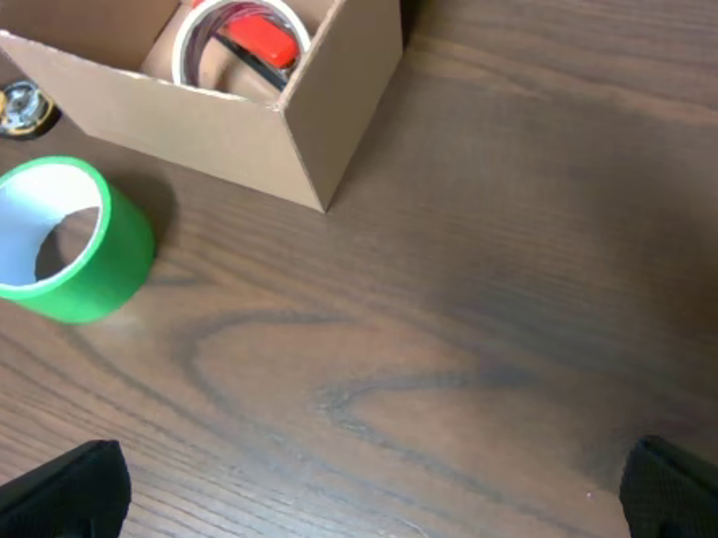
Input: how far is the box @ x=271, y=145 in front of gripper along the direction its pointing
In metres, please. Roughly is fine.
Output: It's 0.20 metres.
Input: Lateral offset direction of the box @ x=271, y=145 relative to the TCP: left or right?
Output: Left, that's it.
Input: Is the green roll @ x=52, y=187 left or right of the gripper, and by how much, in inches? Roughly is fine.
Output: Estimate: 8 inches to the left.
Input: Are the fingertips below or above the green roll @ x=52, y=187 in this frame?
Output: The fingertips appear below the green roll @ x=52, y=187 in the frame.
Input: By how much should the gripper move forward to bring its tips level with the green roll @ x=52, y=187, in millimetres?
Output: About 243 millimetres, forward only.
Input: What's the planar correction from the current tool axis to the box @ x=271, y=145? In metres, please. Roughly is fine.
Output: Move the gripper 0.05 metres to the left and 0.03 metres up.
